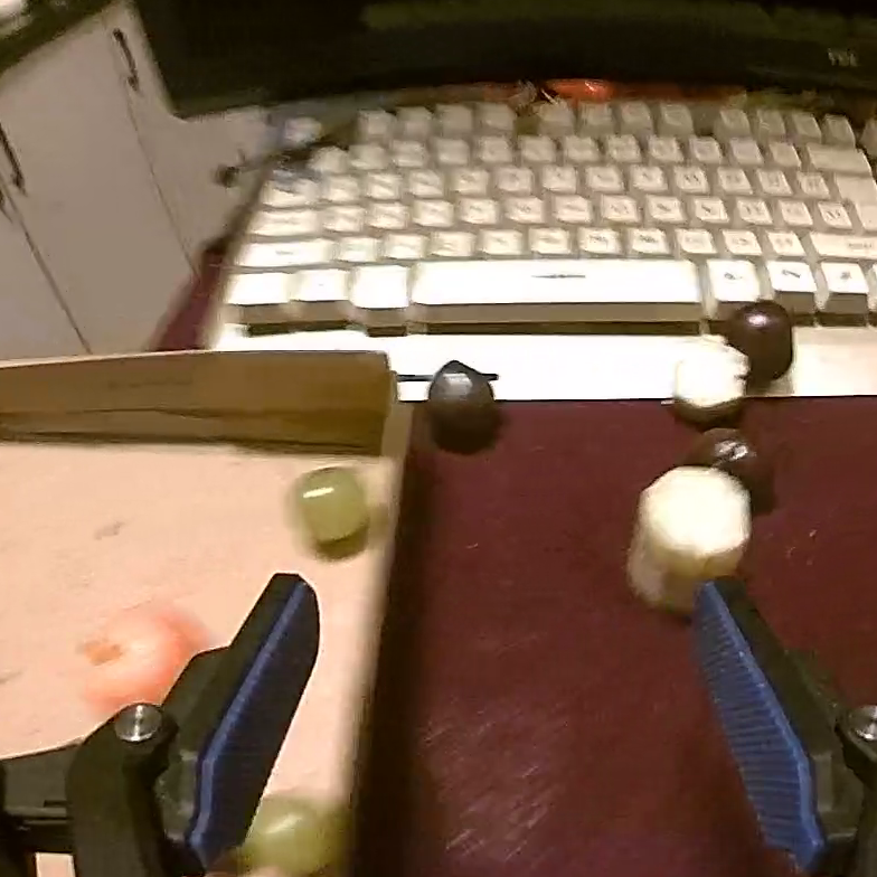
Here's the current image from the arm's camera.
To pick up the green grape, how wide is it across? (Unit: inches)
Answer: 0.8 inches.
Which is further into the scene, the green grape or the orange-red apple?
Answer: The green grape.
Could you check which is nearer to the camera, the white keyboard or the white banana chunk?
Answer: The white banana chunk.
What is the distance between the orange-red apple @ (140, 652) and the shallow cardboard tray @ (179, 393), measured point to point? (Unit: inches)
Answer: 4.1 inches.
